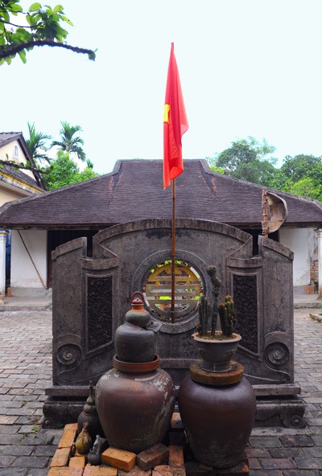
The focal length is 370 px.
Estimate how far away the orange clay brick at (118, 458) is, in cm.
273.2
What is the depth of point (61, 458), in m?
2.83
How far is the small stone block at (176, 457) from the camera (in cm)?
283.2
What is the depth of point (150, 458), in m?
2.77
